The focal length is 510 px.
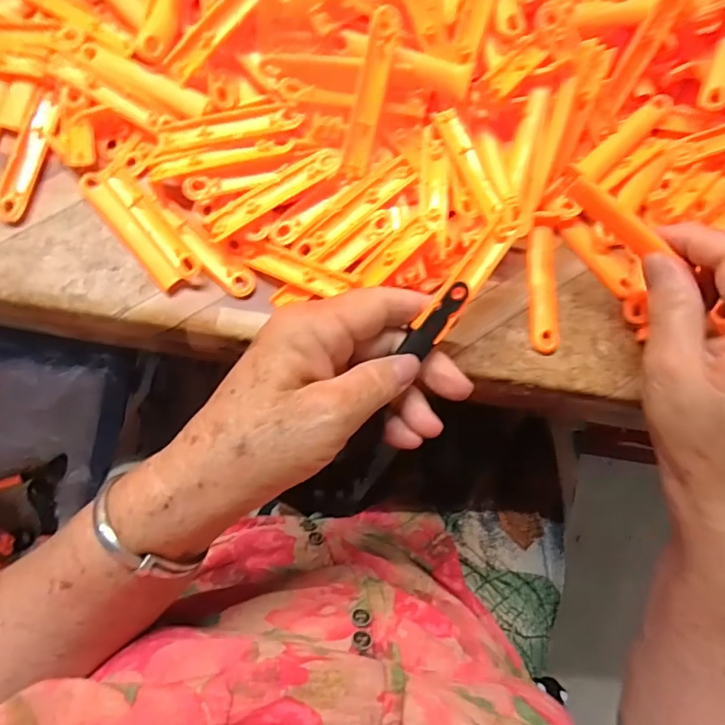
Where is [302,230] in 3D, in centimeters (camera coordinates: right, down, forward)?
(-3.1, -6.8, 26.8)

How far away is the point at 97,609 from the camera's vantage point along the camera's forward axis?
20.5 centimetres

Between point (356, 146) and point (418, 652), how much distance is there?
0.888 ft

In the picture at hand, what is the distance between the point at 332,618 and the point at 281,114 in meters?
0.271

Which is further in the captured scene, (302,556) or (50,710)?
(302,556)

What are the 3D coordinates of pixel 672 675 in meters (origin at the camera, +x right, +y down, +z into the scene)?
(0.155, 0.157, 0.256)

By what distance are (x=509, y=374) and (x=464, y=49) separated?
0.574 feet

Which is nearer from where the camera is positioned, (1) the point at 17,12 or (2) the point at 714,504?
(2) the point at 714,504

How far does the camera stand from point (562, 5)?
11.07 inches

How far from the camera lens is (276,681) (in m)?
0.194

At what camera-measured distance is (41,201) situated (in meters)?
0.267

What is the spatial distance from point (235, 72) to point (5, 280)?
0.526 ft

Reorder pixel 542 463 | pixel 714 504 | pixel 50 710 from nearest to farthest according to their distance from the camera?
pixel 50 710 → pixel 714 504 → pixel 542 463

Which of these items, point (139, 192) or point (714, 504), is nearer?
point (714, 504)

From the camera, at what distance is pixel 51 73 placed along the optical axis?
0.268 meters

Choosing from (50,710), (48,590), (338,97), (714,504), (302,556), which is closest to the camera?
(50,710)

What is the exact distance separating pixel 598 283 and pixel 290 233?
0.573ft

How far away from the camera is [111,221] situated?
0.268 m

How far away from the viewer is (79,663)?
218mm

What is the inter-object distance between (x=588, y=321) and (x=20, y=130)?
12.75 inches

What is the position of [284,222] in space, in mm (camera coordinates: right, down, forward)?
(-41, -72, 267)

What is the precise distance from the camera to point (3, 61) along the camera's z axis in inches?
10.57

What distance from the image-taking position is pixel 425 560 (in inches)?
16.09
